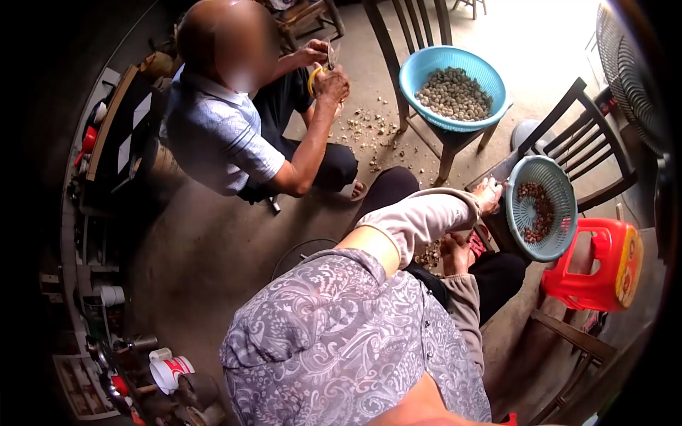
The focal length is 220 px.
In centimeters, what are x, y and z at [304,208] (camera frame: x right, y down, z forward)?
(-15.6, -0.5, 102.2)

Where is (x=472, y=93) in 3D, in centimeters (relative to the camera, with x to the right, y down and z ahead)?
(43.9, -37.8, 54.0)

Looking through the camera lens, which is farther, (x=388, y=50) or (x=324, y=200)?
(x=324, y=200)

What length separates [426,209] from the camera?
32.7cm

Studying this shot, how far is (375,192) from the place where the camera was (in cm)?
55.8

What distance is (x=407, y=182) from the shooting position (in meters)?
0.532

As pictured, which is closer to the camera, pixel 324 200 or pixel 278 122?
pixel 278 122

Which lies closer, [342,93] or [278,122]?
[342,93]

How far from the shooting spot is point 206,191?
117.8cm

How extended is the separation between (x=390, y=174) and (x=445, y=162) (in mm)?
346

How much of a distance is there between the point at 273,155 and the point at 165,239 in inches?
57.74

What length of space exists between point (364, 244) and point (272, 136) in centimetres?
61.3

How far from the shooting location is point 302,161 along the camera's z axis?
0.526 m

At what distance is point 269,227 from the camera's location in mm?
1117

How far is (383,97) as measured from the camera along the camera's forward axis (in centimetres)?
102.1

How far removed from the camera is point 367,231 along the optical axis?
29.3 cm

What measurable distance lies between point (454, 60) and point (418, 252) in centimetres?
76.2

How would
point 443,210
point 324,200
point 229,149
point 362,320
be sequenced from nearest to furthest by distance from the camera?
point 362,320
point 443,210
point 229,149
point 324,200

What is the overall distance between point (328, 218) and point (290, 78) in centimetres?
62.3

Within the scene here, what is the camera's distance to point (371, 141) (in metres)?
1.002

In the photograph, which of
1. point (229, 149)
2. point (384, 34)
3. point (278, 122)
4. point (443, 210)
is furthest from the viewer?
point (278, 122)

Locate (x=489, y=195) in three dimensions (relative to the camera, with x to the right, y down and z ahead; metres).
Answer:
(0.353, -0.033, 0.421)

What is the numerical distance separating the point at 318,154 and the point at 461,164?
67.8 centimetres
